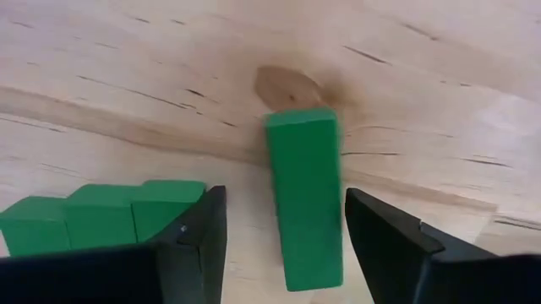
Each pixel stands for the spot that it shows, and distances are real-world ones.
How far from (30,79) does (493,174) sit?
0.586ft

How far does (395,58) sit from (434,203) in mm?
66

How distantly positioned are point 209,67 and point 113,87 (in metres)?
0.034

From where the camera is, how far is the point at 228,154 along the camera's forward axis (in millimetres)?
106

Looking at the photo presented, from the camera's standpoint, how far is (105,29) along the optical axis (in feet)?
0.288

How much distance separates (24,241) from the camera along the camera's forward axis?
97 mm

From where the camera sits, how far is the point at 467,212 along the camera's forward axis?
120mm

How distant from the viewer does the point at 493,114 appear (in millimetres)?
103

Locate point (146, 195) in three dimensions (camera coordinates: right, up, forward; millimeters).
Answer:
(-46, -15, 97)

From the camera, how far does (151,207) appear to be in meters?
0.094

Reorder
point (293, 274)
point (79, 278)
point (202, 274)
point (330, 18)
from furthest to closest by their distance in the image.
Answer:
point (293, 274)
point (330, 18)
point (202, 274)
point (79, 278)

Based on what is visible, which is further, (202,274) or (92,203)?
(92,203)

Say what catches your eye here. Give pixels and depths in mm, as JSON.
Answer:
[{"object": "single green block", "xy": [306, 198], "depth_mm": 100}]

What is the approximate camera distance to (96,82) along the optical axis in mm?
94

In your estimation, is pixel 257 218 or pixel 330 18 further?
pixel 257 218

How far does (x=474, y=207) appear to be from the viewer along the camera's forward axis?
11.9 cm

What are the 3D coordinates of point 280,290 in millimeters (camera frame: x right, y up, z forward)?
(2, -69, 135)

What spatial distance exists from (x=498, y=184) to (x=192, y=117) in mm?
128
